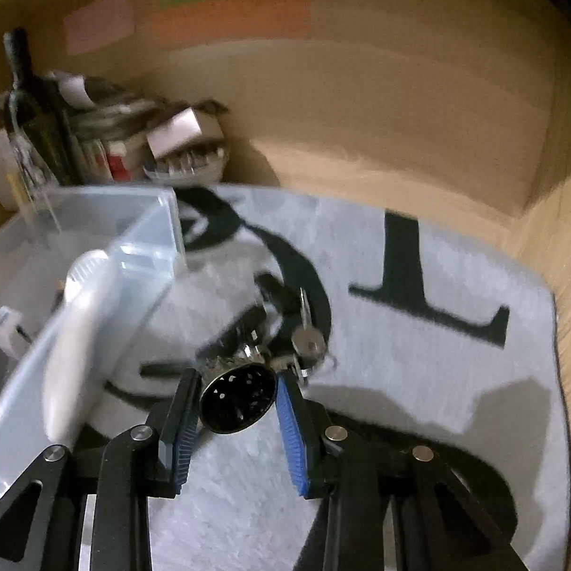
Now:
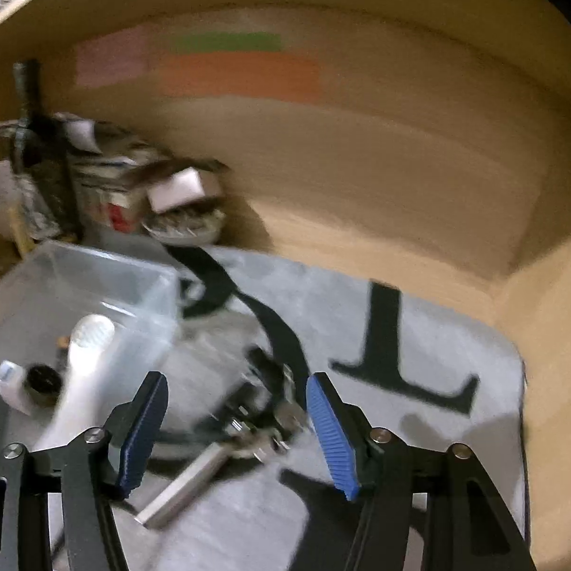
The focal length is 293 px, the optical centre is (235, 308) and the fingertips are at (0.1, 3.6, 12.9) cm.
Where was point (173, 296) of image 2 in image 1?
[174, 223]
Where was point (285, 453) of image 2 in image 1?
[304, 383]
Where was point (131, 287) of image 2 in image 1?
[130, 220]
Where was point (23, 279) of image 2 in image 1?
[19, 228]
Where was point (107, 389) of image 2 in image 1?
[106, 324]
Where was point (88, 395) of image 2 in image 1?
[85, 332]
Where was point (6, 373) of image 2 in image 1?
[2, 320]
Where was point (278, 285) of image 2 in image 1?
[288, 216]
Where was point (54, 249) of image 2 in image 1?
[49, 195]
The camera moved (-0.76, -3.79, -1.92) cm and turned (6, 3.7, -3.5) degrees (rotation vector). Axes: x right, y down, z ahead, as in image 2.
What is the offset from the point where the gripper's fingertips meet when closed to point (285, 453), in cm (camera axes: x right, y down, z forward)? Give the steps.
In image 1: (304, 383)
Lens distortion: too large to triangulate
Depth ≈ 19.6 cm
Right of the camera ≈ 3.7 cm
Down from the camera ≈ 10.8 cm
Offset = (right, down, depth) - fingertips = (3.7, 10.8, 19.6) - (0.1, 3.6, 12.9) = (3.6, 7.2, 6.7) cm
Is that point where the fingertips would close? no
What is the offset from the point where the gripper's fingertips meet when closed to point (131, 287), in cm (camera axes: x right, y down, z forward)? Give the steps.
In image 1: (130, 220)
Lens distortion: too large to triangulate
Depth ≈ 25.2 cm
Right of the camera ≈ -9.4 cm
Down from the camera ≈ -1.9 cm
Offset = (right, down, depth) - fingertips = (-9.4, -1.9, 25.2) - (0.1, 3.6, 12.9) = (-9.5, -5.5, 12.3) cm
Is that point where the fingertips would close? no
